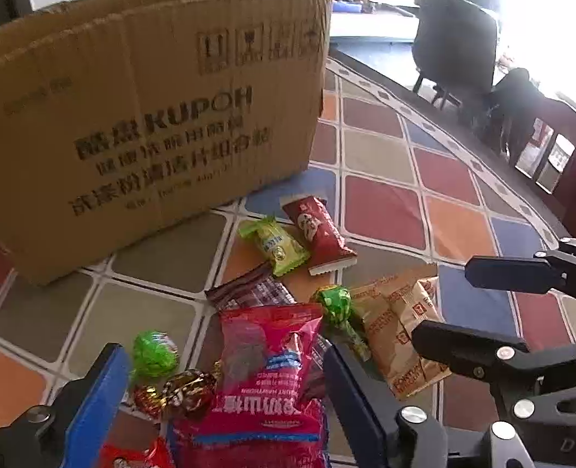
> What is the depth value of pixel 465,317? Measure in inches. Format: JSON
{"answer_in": 8.4}
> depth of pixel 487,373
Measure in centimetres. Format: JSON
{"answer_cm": 10.0}
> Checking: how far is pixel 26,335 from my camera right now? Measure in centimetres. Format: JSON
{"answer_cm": 16.0}
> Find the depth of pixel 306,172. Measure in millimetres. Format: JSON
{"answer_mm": 284}
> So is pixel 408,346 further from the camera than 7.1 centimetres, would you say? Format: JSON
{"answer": true}
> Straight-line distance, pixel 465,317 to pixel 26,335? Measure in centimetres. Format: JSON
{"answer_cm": 30.1}
